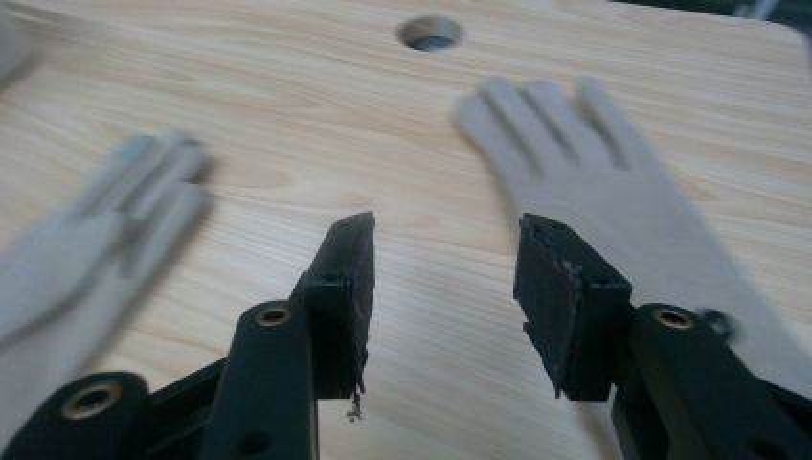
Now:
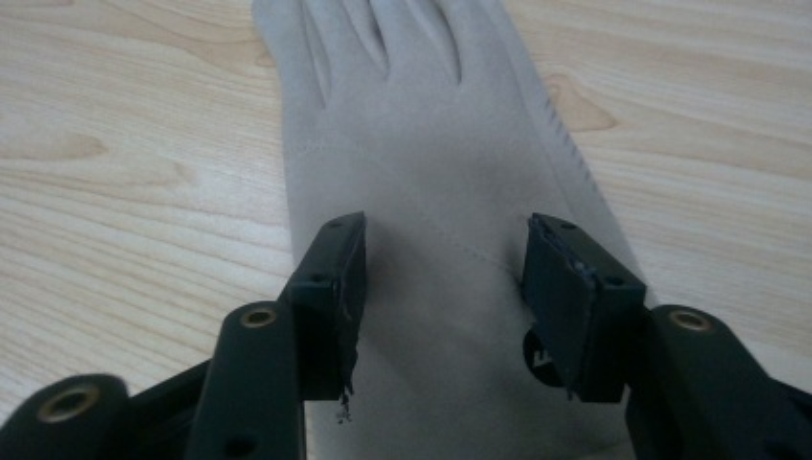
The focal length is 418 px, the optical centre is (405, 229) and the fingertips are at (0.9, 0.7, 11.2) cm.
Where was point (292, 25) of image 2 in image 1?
[491, 128]
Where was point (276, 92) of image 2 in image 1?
[481, 170]
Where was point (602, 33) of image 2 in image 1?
[687, 138]
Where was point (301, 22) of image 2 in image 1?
[499, 126]
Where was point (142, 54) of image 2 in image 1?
[379, 141]
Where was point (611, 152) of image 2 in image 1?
[709, 214]
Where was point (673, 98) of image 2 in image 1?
[742, 181]
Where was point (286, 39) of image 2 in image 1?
[490, 136]
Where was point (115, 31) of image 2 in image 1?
[353, 124]
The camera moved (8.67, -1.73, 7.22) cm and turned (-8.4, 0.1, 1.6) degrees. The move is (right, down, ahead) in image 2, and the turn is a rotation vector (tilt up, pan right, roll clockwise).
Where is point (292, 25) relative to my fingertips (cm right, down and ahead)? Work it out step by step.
Same point in image 1: (491, 128)
Lens distortion: small
Corrected for the turn = (491, 128) rotated by (8.4, -0.1, -1.6) degrees = (491, 58)
Parallax in x = 491 − 292 = 199 px
Pixels from centre = 491 − 405 = 86 px
Depth = (focal length × move right − pixels from centre × move ahead) / parallax = (418 × 8.67 − 86 × 7.22) / 199 = (3624.06 − 620.92) / 199 = 3003.14 / 199 = 15.1 cm
Right of the camera = (x − centre x) × depth / focal length = (292 − 405) × 15.1 / 418 = -4.1 cm
Down from the camera = (y − centre y) × depth / focal length = (25 − 229) × 15.1 / 418 = -7.4 cm
From the fingertips = (right, down, depth) − fingertips = (-4.1, -7.4, 15.1) − (0.9, 0.7, 11.2) = (-5.0, -8.1, 3.9) cm
Would the fingertips close on that exact spot? no
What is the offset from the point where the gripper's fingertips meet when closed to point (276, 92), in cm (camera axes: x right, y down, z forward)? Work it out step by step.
Same point in image 1: (481, 170)
Lens distortion: small
Corrected for the turn = (481, 170) rotated by (8.4, -0.1, -1.6) degrees = (480, 104)
Parallax in x = 480 − 276 = 204 px
Pixels from centre = 480 − 405 = 75 px
Depth = (focal length × move right − pixels from centre × move ahead) / parallax = (418 × 8.67 − 75 × 7.22) / 204 = (3624.06 − 541.5) / 204 = 3082.56 / 204 = 15.1 cm
Right of the camera = (x − centre x) × depth / focal length = (276 − 405) × 15.1 / 418 = -4.7 cm
Down from the camera = (y − centre y) × depth / focal length = (92 − 229) × 15.1 / 418 = -4.9 cm
From the fingertips = (right, down, depth) − fingertips = (-4.7, -4.9, 15.1) − (0.9, 0.7, 11.2) = (-5.6, -5.6, 3.9) cm
Would the fingertips close on that exact spot? no
